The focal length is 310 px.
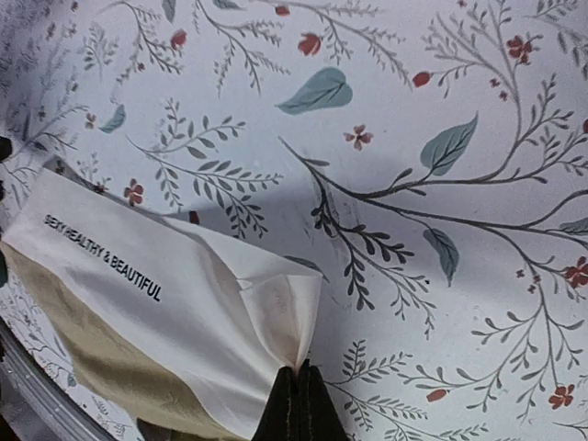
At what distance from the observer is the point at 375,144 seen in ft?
0.417

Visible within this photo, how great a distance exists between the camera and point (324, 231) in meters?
0.139

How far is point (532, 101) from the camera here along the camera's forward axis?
10.2 centimetres

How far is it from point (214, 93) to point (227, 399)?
0.162 m

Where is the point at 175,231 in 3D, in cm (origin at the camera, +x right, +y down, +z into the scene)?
(-6.4, 0.7, 15.8)

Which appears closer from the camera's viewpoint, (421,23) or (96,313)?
(421,23)

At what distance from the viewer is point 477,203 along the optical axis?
0.117 meters

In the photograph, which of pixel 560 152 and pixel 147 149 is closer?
pixel 560 152

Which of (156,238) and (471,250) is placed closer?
(471,250)

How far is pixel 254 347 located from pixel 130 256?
0.281 ft

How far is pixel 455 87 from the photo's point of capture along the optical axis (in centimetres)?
11.3

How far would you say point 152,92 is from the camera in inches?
6.21

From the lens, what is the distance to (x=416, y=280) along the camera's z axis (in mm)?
130

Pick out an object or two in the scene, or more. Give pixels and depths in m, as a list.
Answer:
- waistband (138, 285): 0.154 m

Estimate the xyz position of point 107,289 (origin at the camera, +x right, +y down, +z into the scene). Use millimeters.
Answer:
(-113, 42, 161)

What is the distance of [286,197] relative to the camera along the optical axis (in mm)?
143

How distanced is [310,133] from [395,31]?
61 millimetres

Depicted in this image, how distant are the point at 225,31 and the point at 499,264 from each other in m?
0.173
